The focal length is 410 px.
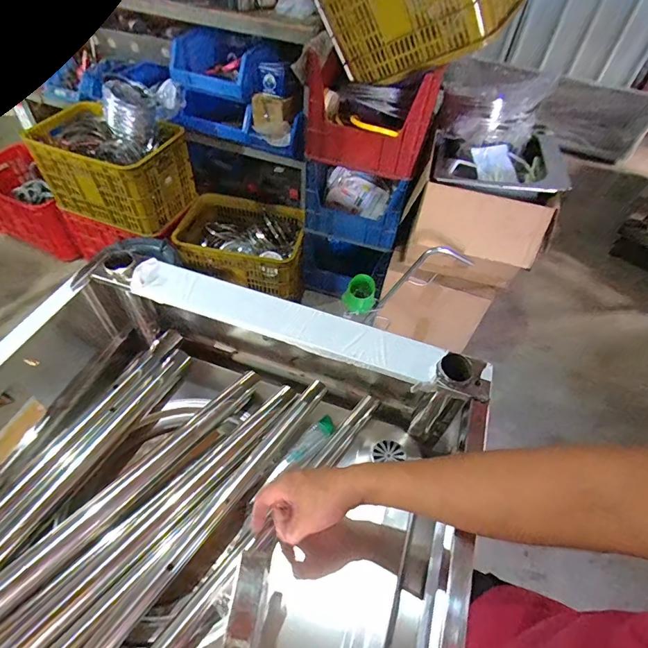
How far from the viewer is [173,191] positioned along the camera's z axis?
1.69 metres

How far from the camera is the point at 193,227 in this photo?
179.0cm

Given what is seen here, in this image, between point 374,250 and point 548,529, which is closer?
point 548,529

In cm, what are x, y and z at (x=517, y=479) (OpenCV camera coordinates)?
(18.2, 14.5, 38.4)

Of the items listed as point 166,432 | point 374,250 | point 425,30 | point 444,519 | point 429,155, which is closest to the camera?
point 444,519

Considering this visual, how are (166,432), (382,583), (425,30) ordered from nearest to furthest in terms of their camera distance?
1. (382,583)
2. (166,432)
3. (425,30)

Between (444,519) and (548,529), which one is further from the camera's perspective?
(444,519)

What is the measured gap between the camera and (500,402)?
1747mm

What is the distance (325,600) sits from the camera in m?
0.56

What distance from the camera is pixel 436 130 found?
143.5cm

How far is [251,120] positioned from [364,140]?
18.41 inches

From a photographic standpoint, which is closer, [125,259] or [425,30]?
[125,259]

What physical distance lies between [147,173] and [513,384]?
1.72m

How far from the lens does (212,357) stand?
871 mm

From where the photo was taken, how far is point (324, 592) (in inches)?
22.28

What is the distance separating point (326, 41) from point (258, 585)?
147.3 cm

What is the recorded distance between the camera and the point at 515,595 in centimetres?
49.2

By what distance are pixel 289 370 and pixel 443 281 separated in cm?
94.8

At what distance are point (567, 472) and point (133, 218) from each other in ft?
5.57

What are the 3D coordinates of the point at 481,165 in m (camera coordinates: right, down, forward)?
(0.528, -0.531, 1.373)

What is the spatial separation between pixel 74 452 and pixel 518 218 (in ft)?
4.23

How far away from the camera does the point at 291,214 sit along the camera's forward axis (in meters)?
1.86

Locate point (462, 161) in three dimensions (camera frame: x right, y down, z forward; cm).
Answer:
(46.5, -54.6, 137.7)
